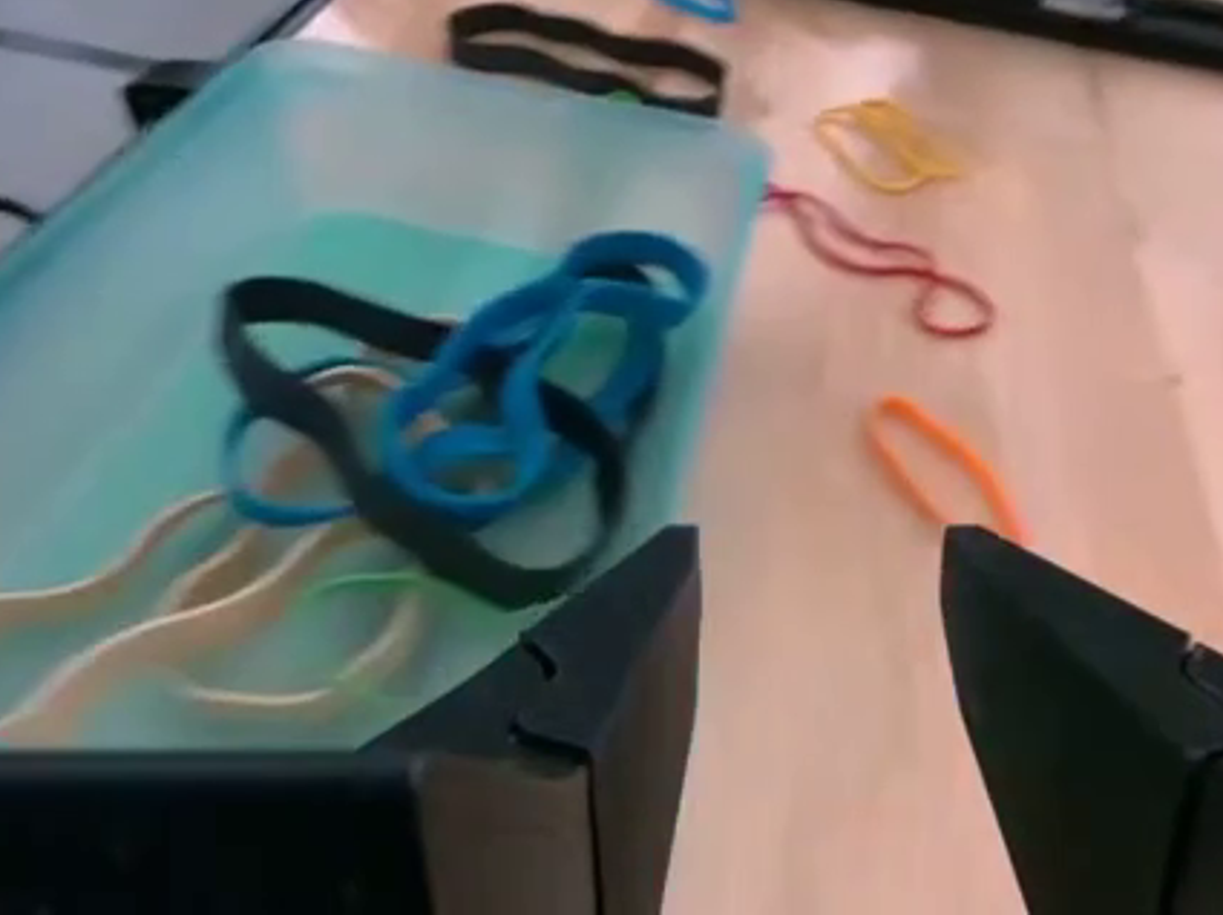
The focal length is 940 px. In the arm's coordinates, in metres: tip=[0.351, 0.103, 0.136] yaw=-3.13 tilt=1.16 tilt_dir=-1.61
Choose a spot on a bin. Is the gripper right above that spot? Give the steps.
Bin: pixel (148, 251)
Spot straight below the gripper: below the image
Gap right in the image ~ -0.194 m
Gap up in the image ~ 0.193 m
Image right, in the arm's axes = (cos(yaw), sin(yaw)) = (cos(-3.13), sin(-3.13)) = (-1.000, -0.012)
Image up, in the arm's axes = (-sin(yaw), cos(yaw)) = (0.012, -1.000)
Move = gap right * image right + gap up * image up = -0.194 * (-1.000, -0.012) + 0.193 * (0.012, -1.000) = (0.196, -0.191) m
New position = tip + move = (0.351, 0.103) + (0.196, -0.191) = (0.547, -0.088) m
Distance to move = sqrt(0.196**2 + (-0.191)**2) = 0.274 m
Lined up (within 0.02 m)? 0.274 >= 0.02, so no
